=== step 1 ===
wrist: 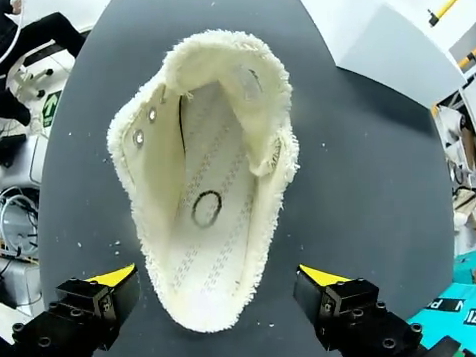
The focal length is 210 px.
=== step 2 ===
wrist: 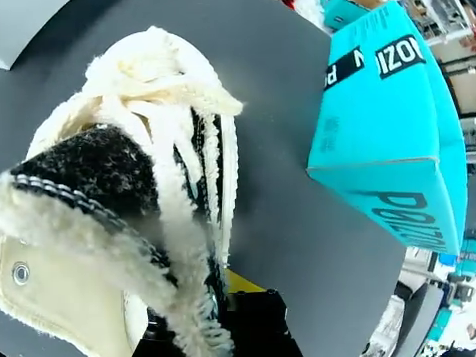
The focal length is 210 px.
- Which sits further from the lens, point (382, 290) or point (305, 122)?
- Point (382, 290)
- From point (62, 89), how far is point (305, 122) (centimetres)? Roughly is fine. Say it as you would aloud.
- Twenty-eight centimetres
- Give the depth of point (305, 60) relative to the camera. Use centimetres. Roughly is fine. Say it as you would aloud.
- Twenty-six centimetres
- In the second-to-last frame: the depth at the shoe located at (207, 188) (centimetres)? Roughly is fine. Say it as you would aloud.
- Eighteen centimetres
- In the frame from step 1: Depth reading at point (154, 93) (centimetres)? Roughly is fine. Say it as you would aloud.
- Ten centimetres
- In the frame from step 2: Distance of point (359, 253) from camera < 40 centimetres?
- Yep
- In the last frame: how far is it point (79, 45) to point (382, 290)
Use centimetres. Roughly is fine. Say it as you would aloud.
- Sixty-four centimetres
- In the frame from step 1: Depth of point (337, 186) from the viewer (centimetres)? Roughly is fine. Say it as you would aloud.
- Twenty-one centimetres
